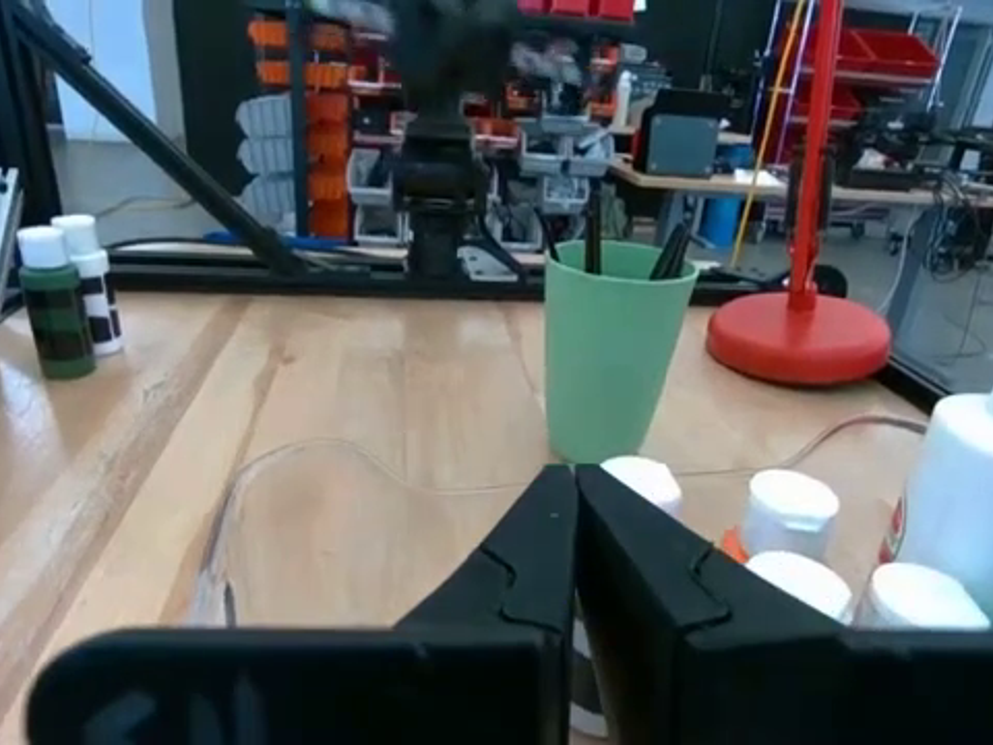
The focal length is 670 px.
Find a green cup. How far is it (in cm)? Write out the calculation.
Position in the image: (613, 311)
Opposite edges: (546, 348), (672, 356)
Apparent size = sqrt((672 - 546)^2 + (356 - 348)^2) = 126 px
Actual size ≈ 7.0 cm
Depth = focal length * actual size / apparent size = 670 * 7.0 / 126 = 37.2 cm
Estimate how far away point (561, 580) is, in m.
0.067
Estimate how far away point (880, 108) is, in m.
3.751
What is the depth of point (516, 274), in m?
0.675
